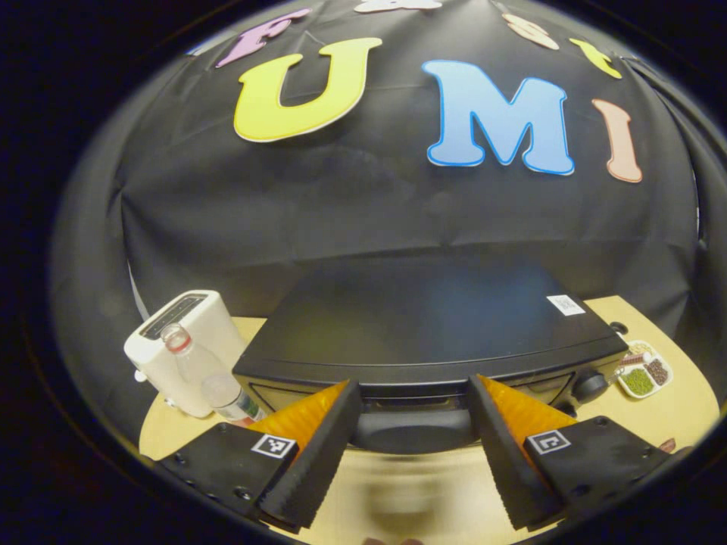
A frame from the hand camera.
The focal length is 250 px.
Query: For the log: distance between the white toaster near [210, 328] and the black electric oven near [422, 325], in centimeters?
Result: about 35.6 cm
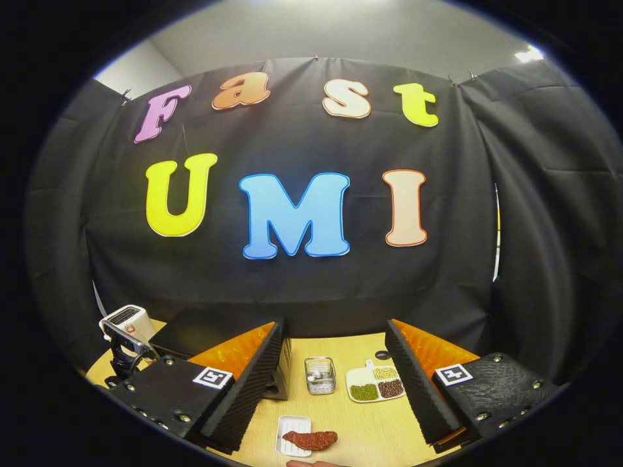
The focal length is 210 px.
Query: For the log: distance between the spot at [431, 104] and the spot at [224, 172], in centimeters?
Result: about 85.1 cm
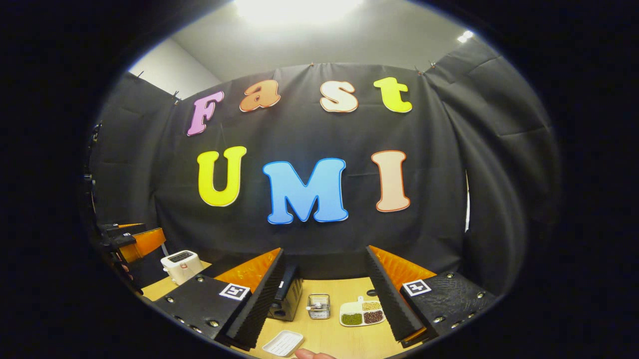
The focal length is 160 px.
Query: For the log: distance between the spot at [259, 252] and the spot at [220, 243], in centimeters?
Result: about 22.4 cm
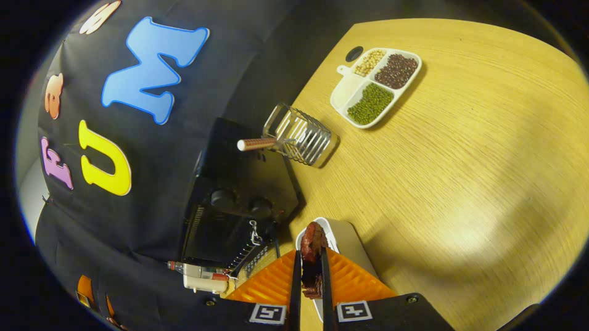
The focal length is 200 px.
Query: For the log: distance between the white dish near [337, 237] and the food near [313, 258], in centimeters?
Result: about 8.0 cm
